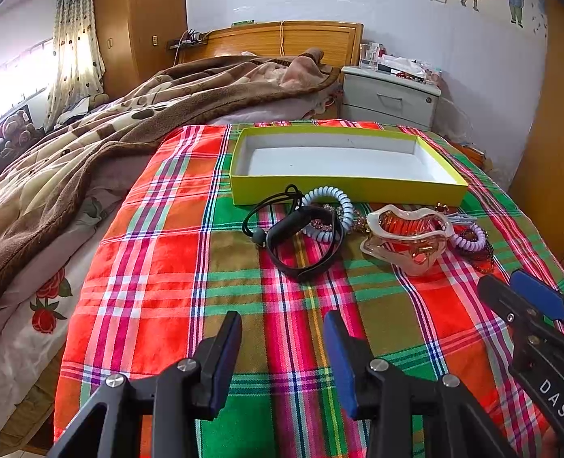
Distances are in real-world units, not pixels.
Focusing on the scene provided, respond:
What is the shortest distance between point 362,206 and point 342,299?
117 mm

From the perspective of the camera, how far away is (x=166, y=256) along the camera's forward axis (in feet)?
0.65

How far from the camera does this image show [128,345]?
0.14 meters

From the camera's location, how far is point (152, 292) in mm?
171

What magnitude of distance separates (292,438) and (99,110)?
72.52 inches

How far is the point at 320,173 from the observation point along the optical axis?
0.974 feet

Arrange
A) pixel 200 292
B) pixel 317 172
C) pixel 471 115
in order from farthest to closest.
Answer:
pixel 471 115
pixel 317 172
pixel 200 292

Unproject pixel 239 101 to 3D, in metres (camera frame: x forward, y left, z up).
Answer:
(0.602, 0.112, 0.344)

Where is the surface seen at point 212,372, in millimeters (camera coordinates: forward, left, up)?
(71, 23, -47)

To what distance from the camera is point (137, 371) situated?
0.403 ft

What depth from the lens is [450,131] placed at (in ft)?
3.20

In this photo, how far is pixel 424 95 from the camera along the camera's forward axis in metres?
0.74

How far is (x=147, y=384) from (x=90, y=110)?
2453mm

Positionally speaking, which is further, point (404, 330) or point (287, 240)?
point (287, 240)

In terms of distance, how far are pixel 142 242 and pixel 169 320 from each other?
0.09m

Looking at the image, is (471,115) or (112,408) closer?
(112,408)

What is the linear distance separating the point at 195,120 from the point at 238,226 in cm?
43.7

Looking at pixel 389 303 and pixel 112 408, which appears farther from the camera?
pixel 389 303

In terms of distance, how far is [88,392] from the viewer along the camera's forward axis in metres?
0.10

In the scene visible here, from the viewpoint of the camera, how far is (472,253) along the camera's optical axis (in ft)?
0.66

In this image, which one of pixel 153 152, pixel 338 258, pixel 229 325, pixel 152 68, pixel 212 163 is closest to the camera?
pixel 229 325

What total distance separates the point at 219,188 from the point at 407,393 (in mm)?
265

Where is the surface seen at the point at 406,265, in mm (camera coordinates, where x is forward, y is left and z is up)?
(182, -101, -28)
